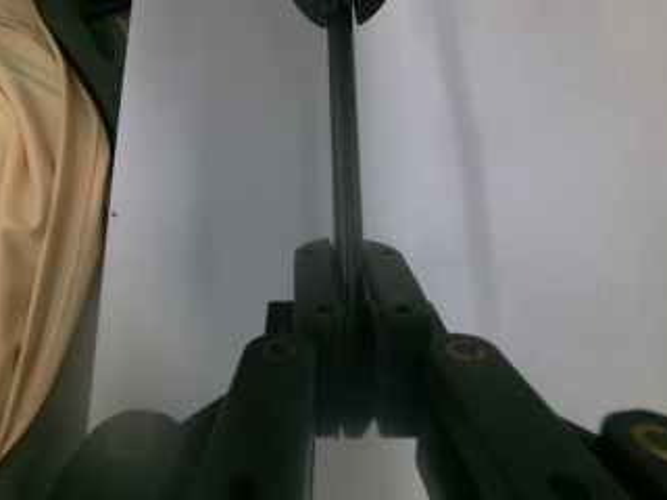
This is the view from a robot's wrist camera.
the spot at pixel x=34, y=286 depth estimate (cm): 20.2
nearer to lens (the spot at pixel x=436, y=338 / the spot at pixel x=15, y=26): spot at pixel x=436, y=338
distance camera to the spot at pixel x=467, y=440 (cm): 5.8
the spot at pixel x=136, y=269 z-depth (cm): 16.3
